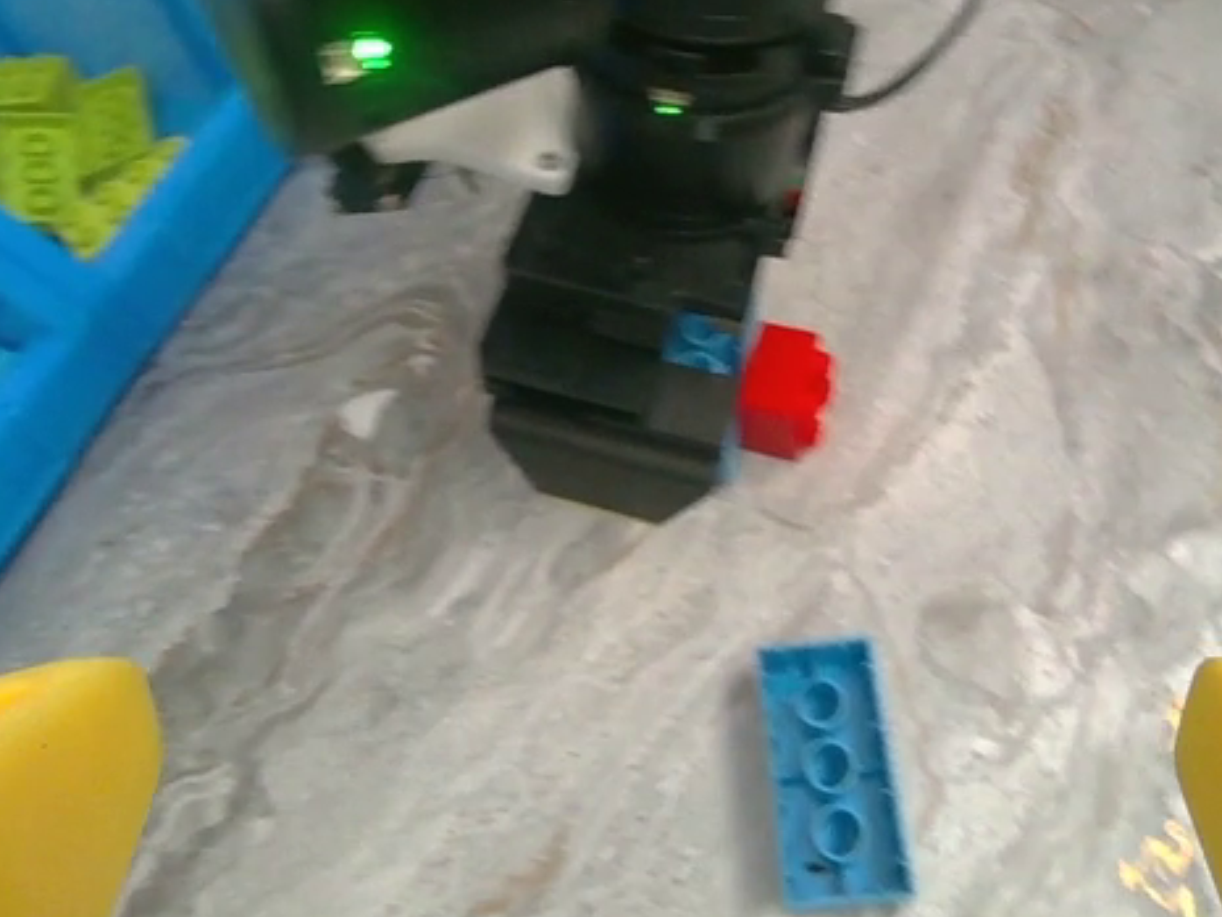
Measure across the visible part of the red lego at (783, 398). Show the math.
Real size: about 4.2 cm
Edges: (771, 456), (799, 330)
Size in pixels = sqrt((799 - 771)^2 + (456 - 330)^2) = 129 px
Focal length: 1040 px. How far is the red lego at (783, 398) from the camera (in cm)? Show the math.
Distance = focal length * real size / size in pixels = 1040 * 4.2 / 129 = 33.9 cm
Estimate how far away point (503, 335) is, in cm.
25.0
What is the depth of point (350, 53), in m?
0.157
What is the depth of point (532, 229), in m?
0.245
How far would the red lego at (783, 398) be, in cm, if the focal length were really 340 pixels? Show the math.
Distance = focal length * real size / size in pixels = 340 * 4.2 / 129 = 11.1 cm
